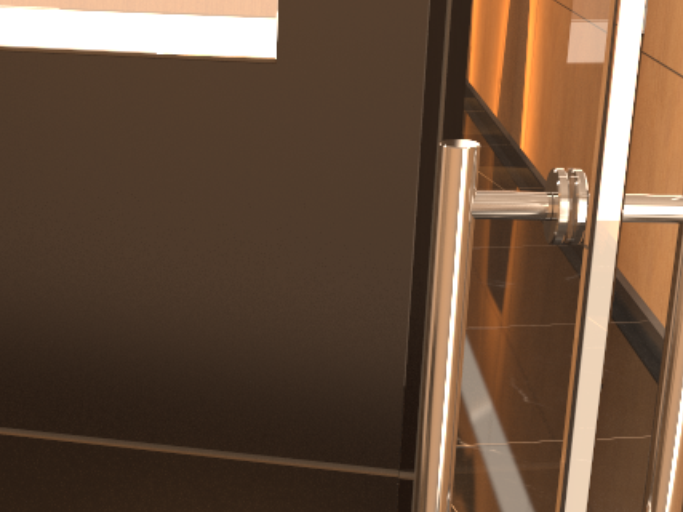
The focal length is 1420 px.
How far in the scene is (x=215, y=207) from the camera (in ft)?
5.77

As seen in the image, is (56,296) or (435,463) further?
(56,296)

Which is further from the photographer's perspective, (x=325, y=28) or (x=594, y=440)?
(x=325, y=28)

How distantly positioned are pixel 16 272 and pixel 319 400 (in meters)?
0.43

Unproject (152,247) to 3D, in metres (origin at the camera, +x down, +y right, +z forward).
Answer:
(-0.01, -0.24, 1.79)

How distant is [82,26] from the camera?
5.65 ft

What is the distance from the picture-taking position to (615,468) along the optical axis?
4.11 metres

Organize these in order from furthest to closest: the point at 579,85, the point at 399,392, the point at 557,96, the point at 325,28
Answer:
the point at 399,392
the point at 325,28
the point at 557,96
the point at 579,85

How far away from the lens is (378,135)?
171 centimetres

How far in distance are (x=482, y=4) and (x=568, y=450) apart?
0.51m

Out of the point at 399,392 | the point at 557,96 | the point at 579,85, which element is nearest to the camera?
the point at 579,85

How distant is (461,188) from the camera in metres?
0.88

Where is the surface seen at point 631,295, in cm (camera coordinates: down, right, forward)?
(16, 112, 566)

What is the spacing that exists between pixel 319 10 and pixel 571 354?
0.91m

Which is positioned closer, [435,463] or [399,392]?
[435,463]

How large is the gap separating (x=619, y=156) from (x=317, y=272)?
0.97 m

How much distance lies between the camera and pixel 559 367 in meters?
0.89

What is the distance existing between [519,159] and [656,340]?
4269mm

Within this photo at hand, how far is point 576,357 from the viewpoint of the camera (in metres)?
0.85

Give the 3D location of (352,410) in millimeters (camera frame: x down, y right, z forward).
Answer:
(197, 14, 1809)

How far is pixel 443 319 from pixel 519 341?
0.14 m

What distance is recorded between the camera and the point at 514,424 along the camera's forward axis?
1.03 metres

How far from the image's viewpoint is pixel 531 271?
98 cm
